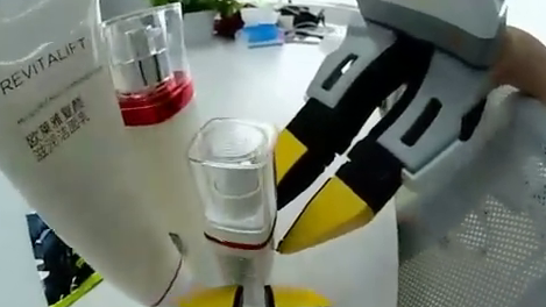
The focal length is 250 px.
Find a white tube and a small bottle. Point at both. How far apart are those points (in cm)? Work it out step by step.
White tube: pixel (86, 184), depth ≈ 6.9 cm
Small bottle: pixel (231, 152), depth ≈ 7.9 cm
Gap in the image plane ≈ 4.8 cm
Depth gap = 7.9 − 6.9 = 1.0 cm
Total distance = √(gap in the image plane² + depth gap²) = √(4.8² + 1.0²) = 4.9 cm
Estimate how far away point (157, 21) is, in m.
0.080
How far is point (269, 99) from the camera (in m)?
0.384
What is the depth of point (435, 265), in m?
0.146
